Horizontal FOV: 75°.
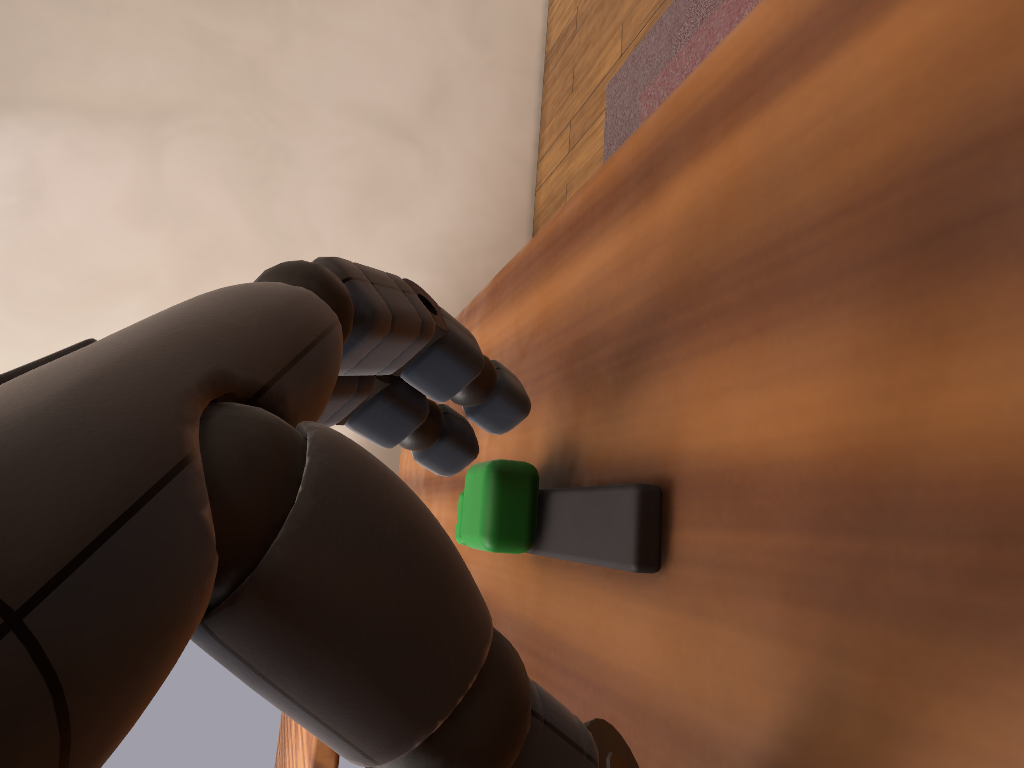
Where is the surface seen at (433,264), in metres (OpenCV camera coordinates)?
(-0.312, -0.475, 2.671)

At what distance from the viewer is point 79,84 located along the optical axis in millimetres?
2348

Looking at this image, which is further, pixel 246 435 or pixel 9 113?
pixel 9 113

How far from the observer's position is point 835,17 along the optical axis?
12.3 cm

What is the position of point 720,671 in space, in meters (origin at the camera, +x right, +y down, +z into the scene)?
(0.040, 0.055, 0.128)

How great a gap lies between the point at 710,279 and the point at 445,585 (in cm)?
10.0

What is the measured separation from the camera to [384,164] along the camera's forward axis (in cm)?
267.5

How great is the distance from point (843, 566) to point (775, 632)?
0.02 meters

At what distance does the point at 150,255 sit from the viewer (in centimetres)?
232.9

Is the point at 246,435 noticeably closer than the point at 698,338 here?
Yes

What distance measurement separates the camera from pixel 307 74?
2.63 meters

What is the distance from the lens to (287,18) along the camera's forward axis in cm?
264.4

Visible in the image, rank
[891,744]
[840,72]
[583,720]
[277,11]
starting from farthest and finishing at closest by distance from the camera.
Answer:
[277,11] → [583,720] → [840,72] → [891,744]

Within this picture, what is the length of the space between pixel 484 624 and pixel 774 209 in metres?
0.10

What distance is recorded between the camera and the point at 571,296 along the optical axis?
225 mm

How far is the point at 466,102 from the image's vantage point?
9.337 feet

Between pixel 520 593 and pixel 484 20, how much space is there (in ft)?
10.46

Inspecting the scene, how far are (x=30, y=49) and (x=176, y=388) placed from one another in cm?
300.3

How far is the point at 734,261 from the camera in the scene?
0.465ft

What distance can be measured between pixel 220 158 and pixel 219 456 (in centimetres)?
274.4

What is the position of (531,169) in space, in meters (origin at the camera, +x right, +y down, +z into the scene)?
(0.084, -0.925, 2.896)

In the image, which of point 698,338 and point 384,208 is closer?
point 698,338

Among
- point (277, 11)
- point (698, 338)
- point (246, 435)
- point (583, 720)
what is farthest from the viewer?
point (277, 11)
